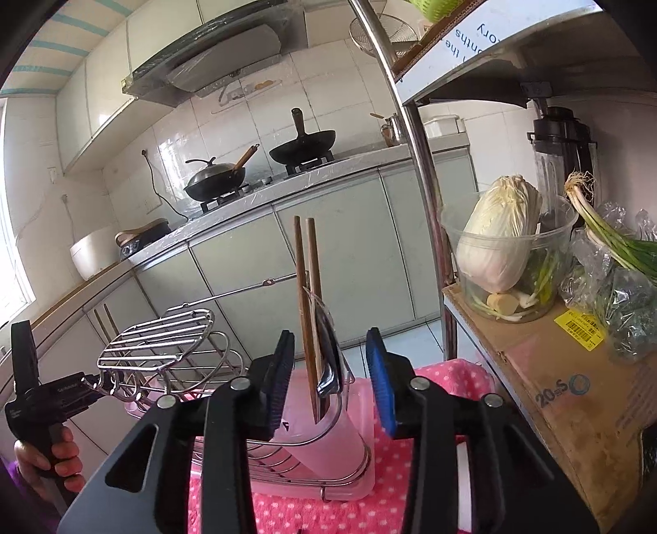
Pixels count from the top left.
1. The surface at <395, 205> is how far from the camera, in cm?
~88.1 centimetres
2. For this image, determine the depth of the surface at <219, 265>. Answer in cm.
~96.0 centimetres
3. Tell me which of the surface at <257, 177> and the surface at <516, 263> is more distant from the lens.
the surface at <257, 177>
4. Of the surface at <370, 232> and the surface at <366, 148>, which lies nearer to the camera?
the surface at <370, 232>
